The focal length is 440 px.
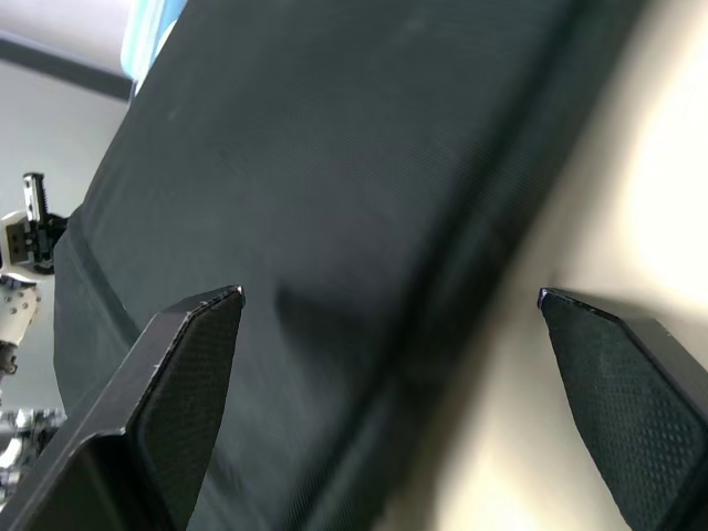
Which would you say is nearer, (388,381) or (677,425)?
(677,425)

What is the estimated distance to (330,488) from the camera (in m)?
0.099

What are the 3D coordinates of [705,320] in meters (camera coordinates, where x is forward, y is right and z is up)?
(0.084, 0.069, -0.011)

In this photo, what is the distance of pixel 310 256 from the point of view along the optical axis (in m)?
0.113

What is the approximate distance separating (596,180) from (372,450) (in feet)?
0.262

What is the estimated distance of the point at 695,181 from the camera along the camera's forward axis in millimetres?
87

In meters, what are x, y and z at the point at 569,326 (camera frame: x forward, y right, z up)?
(0.088, 0.044, -0.013)

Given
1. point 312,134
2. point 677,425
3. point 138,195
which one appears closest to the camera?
point 677,425

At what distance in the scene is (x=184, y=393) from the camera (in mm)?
70

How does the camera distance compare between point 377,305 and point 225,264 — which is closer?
point 377,305

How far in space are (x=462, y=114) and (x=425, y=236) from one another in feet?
0.091

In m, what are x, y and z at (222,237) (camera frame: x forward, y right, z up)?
(0.146, -0.043, 0.009)

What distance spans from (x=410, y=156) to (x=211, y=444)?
0.074 m

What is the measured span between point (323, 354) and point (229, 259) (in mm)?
55

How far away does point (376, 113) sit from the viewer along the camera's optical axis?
0.109 m

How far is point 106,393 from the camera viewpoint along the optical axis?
0.199 feet

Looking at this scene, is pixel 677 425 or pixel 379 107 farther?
pixel 379 107

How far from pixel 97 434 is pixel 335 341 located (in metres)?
0.055

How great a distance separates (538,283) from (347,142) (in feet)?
0.191

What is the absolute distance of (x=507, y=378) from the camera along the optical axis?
0.100 m

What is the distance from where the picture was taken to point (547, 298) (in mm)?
95

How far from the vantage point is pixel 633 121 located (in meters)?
0.096

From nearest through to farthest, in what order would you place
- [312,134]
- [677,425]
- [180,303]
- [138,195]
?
1. [677,425]
2. [180,303]
3. [312,134]
4. [138,195]
